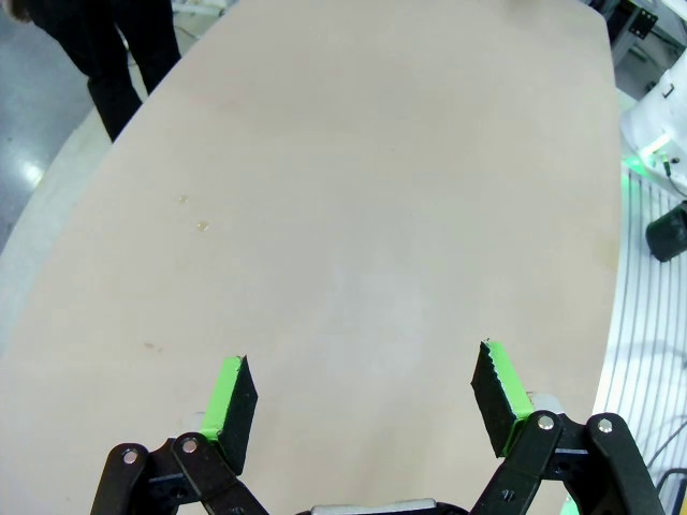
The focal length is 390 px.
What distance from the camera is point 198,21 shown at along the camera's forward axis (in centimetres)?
166.3

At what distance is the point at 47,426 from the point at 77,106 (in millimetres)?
1774

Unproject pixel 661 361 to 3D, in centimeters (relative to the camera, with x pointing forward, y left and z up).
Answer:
(49.1, -54.6, -16.8)

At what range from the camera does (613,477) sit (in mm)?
66

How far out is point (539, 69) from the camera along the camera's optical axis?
48.4cm

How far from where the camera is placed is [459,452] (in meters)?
0.31

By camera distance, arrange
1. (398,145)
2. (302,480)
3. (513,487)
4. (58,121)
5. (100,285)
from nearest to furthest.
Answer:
1. (513,487)
2. (302,480)
3. (100,285)
4. (398,145)
5. (58,121)

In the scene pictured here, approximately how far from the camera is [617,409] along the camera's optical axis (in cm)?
46.5

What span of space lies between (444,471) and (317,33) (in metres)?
0.55

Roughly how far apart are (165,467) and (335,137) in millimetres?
385

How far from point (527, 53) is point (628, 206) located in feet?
1.15

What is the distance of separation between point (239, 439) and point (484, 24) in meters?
0.65

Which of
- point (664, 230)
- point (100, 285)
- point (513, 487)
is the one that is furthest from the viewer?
point (664, 230)

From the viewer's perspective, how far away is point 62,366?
1.042ft

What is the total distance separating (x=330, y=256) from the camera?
14.58 inches

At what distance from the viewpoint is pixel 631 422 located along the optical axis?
456 millimetres

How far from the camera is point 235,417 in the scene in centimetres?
10.8

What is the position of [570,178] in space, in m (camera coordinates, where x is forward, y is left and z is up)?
(0.419, -0.282, 0.105)

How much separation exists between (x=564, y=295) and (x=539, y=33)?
0.46m

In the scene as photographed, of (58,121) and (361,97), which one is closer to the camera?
(361,97)

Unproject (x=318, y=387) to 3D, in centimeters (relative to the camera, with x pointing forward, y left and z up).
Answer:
(33.0, 2.2, -11.0)

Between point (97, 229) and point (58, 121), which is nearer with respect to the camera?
point (97, 229)

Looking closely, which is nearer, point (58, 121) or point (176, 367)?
point (176, 367)
